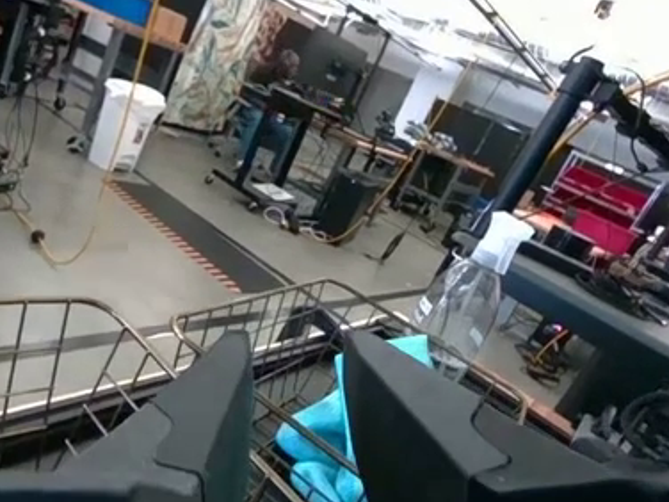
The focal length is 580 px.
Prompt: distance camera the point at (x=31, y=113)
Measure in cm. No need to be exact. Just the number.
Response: 403

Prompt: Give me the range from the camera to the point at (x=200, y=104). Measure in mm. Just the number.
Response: 5194

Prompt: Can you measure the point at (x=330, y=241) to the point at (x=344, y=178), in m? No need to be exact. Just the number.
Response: 0.52

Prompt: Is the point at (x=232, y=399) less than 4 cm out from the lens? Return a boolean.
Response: false

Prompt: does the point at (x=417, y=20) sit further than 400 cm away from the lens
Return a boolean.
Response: true

